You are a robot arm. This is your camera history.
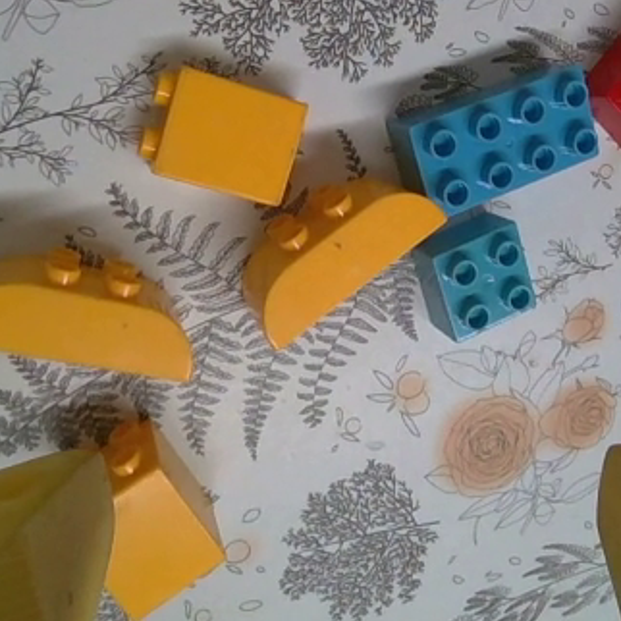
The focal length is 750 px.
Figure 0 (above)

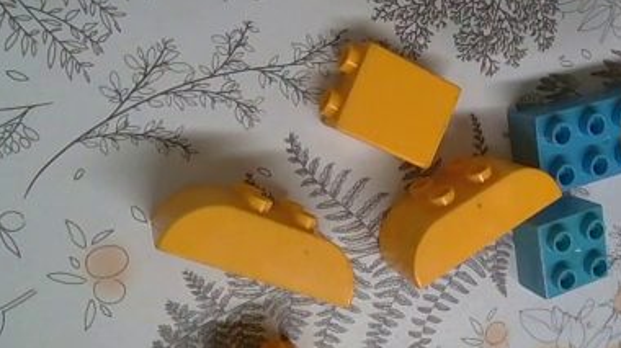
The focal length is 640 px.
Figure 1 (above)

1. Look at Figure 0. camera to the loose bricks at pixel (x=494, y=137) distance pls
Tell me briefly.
Around 9.2 inches.
